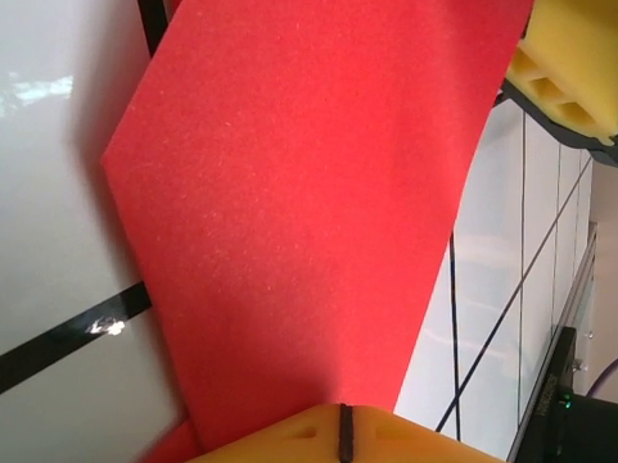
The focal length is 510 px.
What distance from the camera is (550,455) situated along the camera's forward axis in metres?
0.327

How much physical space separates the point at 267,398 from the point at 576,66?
0.107 meters

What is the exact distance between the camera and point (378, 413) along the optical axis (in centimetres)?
8.3

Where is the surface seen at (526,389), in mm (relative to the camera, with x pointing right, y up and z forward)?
(135, -98, 303)

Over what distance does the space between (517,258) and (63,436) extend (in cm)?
22.9

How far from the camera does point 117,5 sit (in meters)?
0.061

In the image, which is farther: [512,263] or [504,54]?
[512,263]

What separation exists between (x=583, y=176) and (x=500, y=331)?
0.266 metres

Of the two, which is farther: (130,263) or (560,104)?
(560,104)

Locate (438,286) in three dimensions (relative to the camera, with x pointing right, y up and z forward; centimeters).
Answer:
(4.1, -1.8, 15.9)

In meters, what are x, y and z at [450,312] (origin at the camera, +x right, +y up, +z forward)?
(0.048, -0.028, 0.171)

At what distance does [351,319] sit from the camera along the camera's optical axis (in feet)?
0.318

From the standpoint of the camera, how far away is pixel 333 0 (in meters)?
0.077

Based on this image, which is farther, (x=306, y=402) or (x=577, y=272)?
(x=577, y=272)

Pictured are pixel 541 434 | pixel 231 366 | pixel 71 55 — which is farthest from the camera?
pixel 541 434

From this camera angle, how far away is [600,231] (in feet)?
1.886

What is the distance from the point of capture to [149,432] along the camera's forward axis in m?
0.071

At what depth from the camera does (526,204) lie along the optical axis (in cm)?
25.1

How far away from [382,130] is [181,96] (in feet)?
0.130

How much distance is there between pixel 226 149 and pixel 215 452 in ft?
0.142

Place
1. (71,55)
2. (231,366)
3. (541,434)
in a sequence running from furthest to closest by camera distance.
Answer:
(541,434)
(231,366)
(71,55)

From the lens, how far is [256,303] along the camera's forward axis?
0.259 feet
